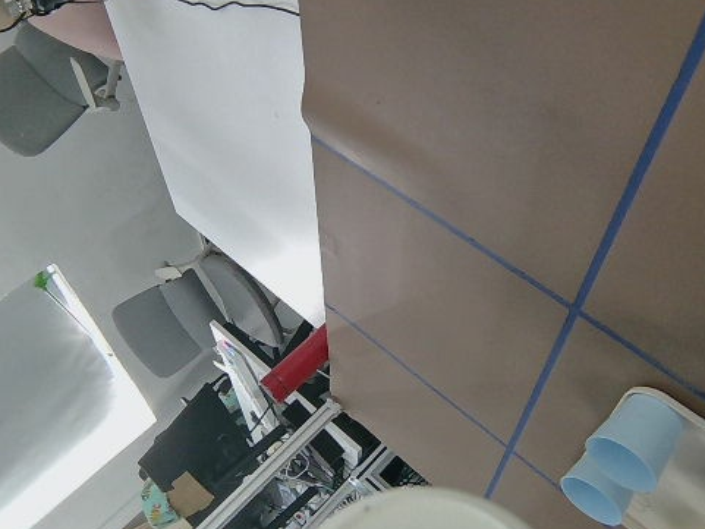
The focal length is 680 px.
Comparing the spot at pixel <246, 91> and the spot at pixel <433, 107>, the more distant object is the spot at pixel <246, 91>.
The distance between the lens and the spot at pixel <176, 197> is one hundred seventy-five centimetres.
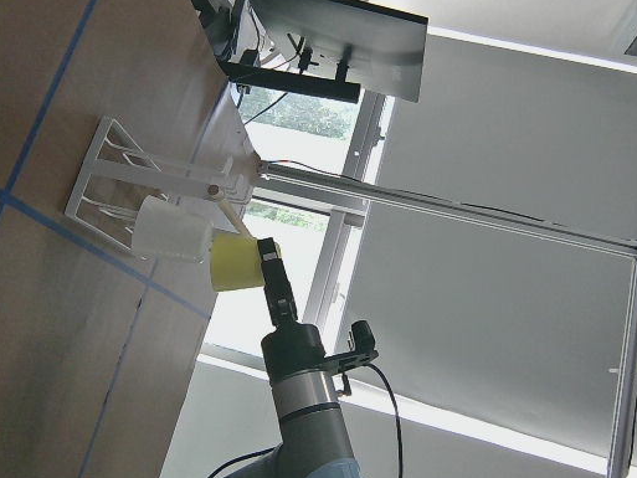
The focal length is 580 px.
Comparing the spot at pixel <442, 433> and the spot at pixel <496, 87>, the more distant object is the spot at pixel <496, 87>.
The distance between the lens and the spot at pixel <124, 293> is eighty-eight centimetres.
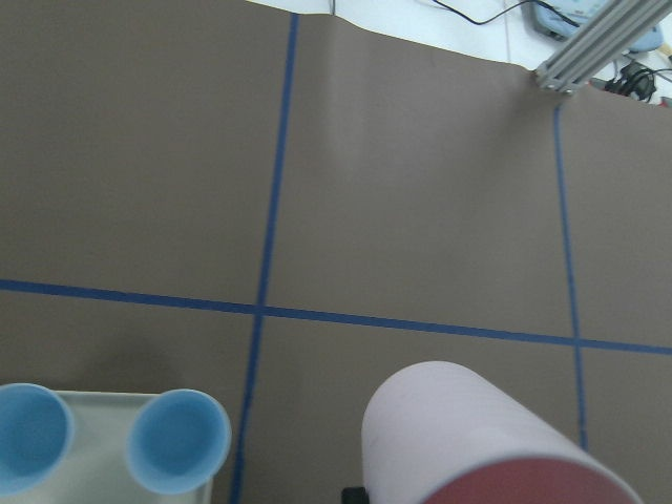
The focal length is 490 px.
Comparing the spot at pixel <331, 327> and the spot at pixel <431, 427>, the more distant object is the spot at pixel <331, 327>.
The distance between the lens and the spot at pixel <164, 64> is fifty-six centimetres.
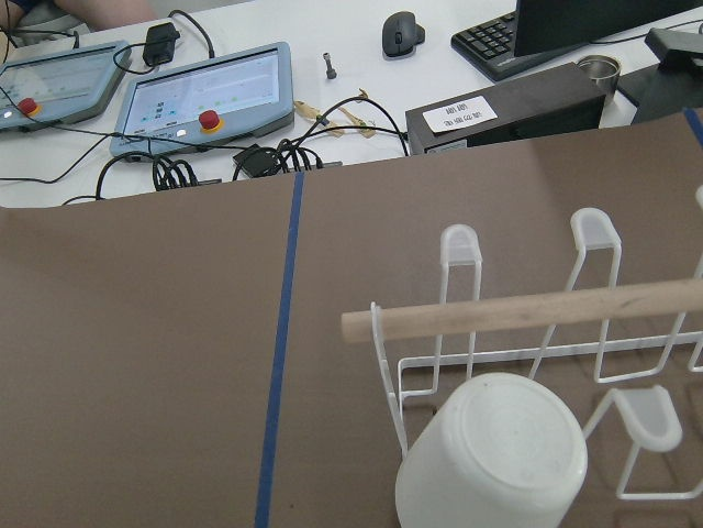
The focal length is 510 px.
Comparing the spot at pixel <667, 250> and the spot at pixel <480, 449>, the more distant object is the spot at pixel <667, 250>.
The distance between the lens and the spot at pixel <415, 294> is forty-four centimetres.
